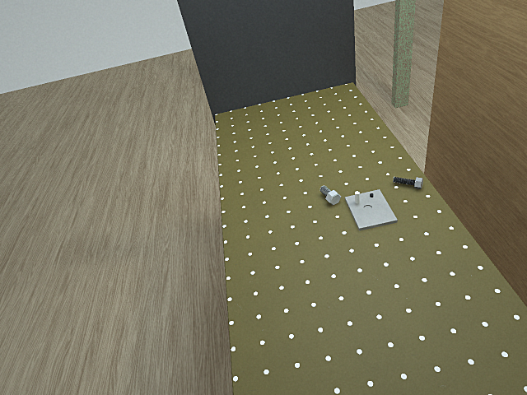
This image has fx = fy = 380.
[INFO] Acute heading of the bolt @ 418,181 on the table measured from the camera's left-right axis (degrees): 28
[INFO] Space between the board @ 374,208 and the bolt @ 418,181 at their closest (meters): 0.042
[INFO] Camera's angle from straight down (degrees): 50
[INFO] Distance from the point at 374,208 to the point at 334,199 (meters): 0.098
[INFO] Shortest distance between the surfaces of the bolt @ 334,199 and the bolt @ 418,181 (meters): 0.141
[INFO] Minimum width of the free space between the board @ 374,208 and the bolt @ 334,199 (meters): 0.012
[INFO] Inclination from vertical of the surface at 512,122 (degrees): 0
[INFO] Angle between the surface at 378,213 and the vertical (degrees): 90
